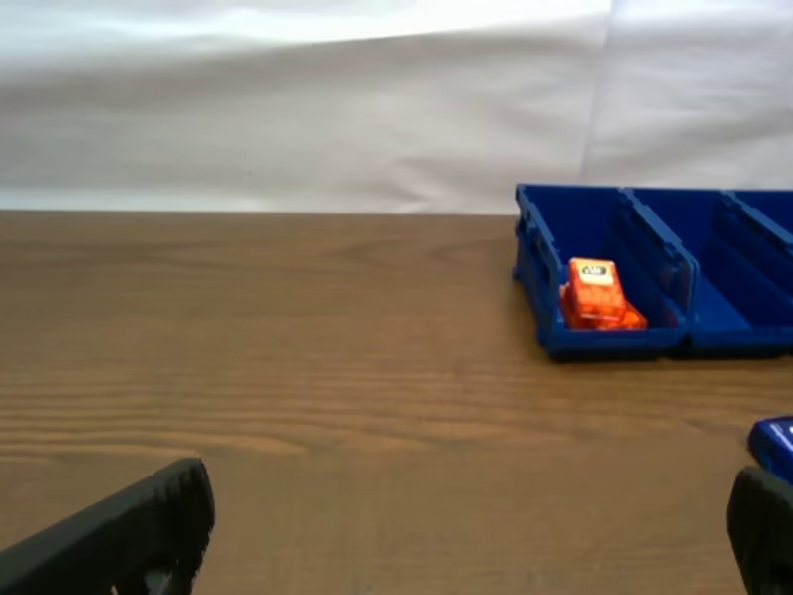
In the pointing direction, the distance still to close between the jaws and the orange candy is 0.287 m.
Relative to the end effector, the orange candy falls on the right.
